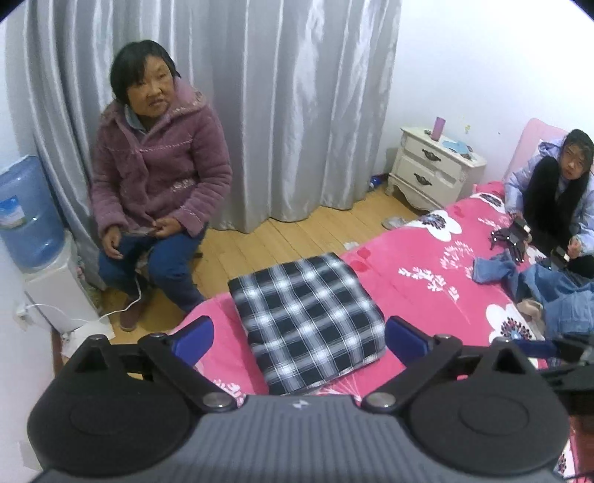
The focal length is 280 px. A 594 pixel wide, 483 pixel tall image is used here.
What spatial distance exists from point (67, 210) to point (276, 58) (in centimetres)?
109.0

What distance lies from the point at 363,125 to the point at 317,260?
4.065ft

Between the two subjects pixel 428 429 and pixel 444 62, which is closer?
pixel 428 429

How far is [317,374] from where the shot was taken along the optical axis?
42.7 cm

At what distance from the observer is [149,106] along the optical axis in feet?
2.00

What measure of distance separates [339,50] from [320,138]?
19.84 inches

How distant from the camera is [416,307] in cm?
63.5

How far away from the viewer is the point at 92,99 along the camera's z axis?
2.303 ft

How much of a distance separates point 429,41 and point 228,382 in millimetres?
2114

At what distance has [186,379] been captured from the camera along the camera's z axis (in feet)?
0.23

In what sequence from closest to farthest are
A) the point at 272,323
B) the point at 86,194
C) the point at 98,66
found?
the point at 272,323 → the point at 98,66 → the point at 86,194

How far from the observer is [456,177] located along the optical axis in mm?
1441

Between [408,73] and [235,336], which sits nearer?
[235,336]

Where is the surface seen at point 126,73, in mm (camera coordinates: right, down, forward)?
(-456, -487, 516)

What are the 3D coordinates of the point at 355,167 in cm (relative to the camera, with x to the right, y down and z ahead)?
(36.2, -55.5, 165.9)

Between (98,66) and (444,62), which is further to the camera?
(444,62)

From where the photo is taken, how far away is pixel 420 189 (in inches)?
67.45

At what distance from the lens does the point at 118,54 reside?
0.50m

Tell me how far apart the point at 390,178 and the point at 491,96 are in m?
0.98

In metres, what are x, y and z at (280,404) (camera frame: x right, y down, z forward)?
(-0.004, 0.035, 0.060)

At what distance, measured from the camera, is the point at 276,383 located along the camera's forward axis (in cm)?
41.1

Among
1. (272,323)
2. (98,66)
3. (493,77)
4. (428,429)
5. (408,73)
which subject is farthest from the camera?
(408,73)

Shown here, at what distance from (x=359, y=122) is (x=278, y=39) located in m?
0.69
